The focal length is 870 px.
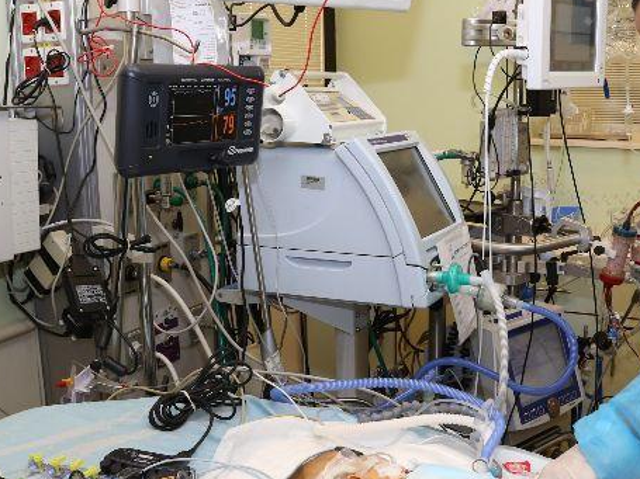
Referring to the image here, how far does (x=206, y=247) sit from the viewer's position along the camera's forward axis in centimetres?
321

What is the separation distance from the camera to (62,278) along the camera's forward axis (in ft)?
9.18

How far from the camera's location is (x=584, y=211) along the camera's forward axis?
396 cm

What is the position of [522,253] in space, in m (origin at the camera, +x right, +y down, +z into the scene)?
(0.63, 0.04, 2.69)

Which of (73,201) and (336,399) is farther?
(73,201)

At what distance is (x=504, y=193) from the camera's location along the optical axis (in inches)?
124

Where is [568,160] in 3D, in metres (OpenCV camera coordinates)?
(1.13, -0.36, 3.93)

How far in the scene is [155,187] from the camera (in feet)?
9.99

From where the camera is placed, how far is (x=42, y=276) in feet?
9.61

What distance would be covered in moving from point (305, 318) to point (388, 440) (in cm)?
207

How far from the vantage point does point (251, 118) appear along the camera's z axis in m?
2.21

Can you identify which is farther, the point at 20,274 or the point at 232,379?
the point at 20,274

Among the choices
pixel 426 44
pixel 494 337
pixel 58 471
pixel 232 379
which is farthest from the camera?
pixel 426 44

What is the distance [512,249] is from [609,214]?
143 centimetres

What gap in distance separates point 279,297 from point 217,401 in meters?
0.64

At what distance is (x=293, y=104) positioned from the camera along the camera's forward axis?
8.07ft

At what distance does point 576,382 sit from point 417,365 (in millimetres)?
934

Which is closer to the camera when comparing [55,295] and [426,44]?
[55,295]

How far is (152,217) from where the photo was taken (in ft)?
9.69

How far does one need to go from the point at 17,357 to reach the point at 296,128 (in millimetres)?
1327

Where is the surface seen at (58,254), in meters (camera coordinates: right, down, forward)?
(-0.85, 0.05, 2.87)

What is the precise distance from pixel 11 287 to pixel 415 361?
71.9 inches

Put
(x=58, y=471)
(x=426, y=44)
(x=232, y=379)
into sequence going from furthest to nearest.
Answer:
1. (x=426, y=44)
2. (x=232, y=379)
3. (x=58, y=471)
